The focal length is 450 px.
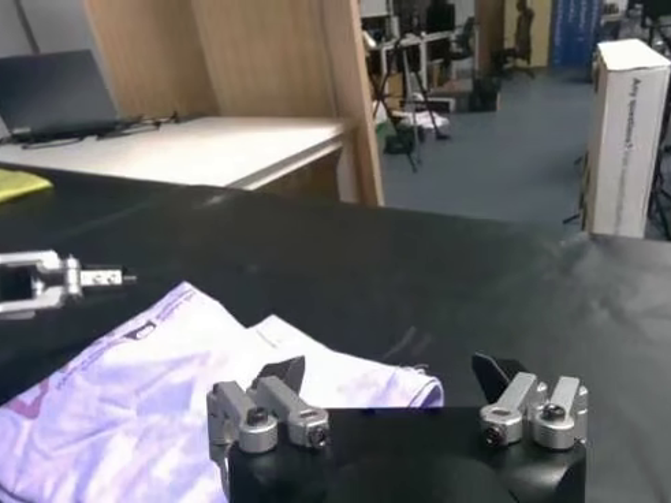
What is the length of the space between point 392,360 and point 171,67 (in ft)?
6.974

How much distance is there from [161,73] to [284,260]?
193.6cm

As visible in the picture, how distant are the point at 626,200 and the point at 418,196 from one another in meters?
1.919

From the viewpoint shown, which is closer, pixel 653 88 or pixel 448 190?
pixel 653 88

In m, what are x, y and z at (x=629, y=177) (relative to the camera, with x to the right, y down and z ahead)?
(0.671, -0.170, 0.975)

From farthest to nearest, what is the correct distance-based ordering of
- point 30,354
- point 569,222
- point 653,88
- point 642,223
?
point 569,222 → point 642,223 → point 653,88 → point 30,354

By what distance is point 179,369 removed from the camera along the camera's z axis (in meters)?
0.317

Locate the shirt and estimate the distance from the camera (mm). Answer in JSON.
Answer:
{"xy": [134, 395], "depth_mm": 306}

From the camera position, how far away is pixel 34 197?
95.7 centimetres

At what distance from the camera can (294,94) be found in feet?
5.376

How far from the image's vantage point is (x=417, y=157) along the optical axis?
11.820 feet

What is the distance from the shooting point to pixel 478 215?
251.2cm

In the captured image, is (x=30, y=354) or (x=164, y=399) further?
(x=30, y=354)

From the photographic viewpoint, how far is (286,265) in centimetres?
52.9

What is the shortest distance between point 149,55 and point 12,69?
2.266ft

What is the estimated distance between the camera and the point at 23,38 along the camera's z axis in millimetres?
3392

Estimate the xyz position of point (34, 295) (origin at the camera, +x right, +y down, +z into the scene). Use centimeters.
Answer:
(-19.2, 2.9, 30.2)

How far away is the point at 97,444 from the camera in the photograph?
28.4cm
